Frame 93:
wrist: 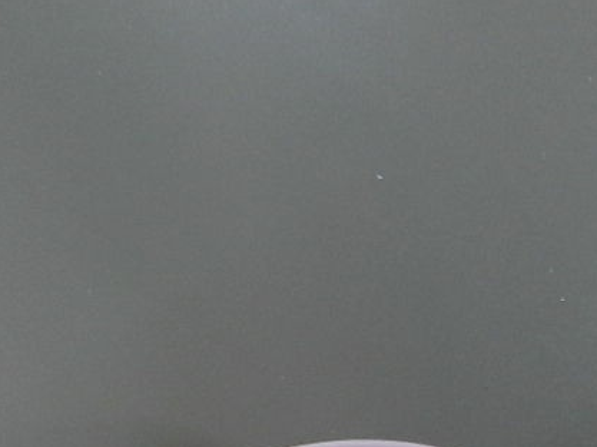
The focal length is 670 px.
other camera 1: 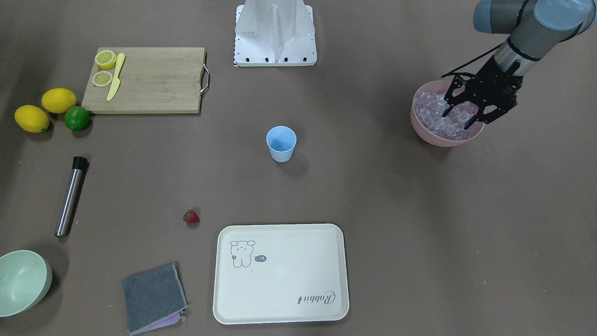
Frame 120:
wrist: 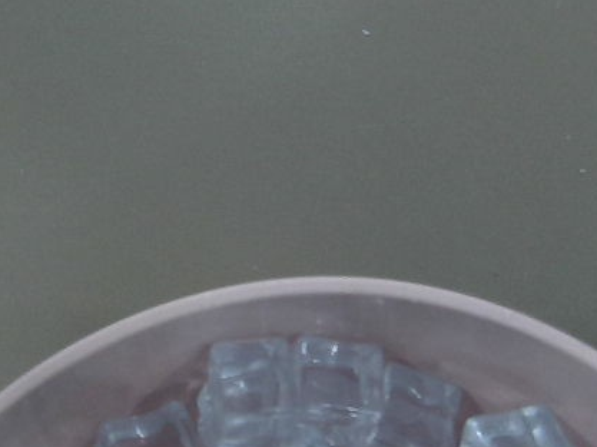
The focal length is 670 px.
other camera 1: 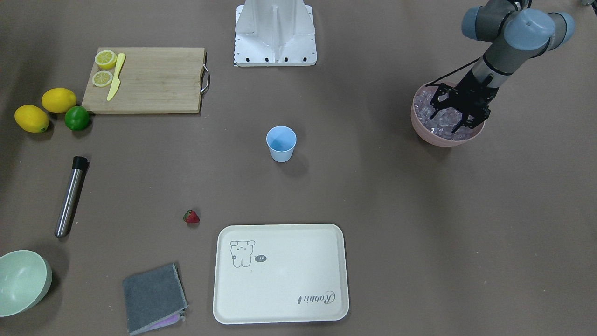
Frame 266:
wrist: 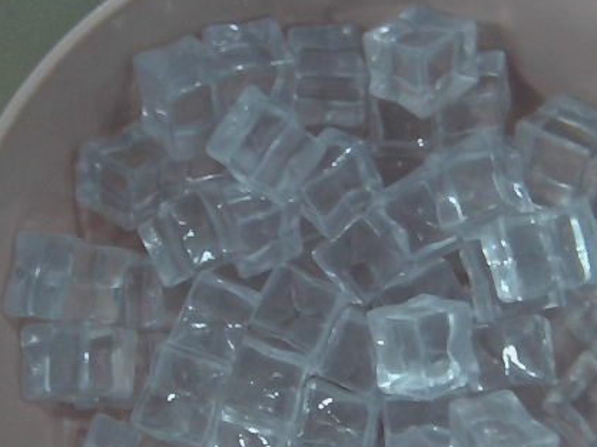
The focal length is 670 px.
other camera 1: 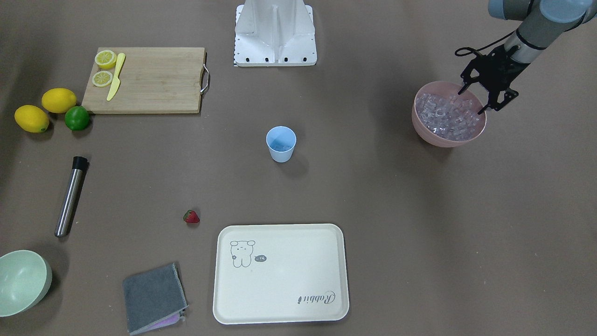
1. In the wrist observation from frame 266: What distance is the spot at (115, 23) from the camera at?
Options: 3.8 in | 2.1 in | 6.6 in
6.6 in
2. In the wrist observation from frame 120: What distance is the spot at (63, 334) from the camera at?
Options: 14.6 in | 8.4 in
8.4 in
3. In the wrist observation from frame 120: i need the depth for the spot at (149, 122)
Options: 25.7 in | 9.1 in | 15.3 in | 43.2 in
9.1 in
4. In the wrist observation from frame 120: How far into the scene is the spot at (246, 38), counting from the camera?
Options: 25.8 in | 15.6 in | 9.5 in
9.5 in
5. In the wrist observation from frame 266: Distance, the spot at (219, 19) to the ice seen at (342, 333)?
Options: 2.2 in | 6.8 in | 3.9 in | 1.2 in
3.9 in
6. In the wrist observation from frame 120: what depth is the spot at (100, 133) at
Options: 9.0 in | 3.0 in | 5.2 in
9.0 in
